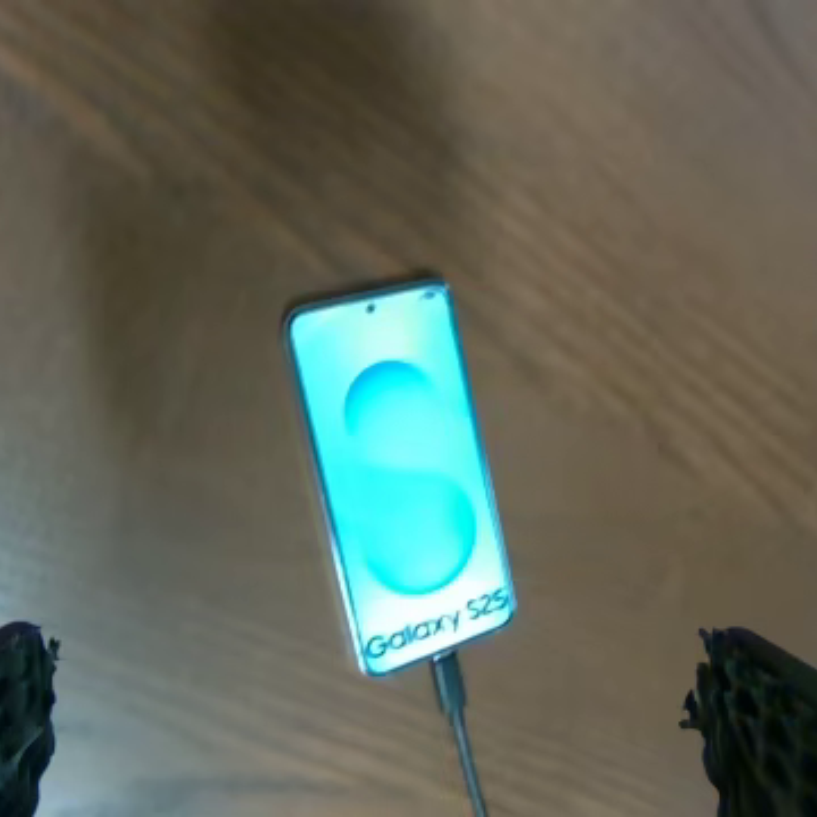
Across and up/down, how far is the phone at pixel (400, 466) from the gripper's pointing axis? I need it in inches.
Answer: It's 0.4 in right and 2.9 in down.
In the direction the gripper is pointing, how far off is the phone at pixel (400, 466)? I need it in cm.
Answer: It's 17.7 cm.
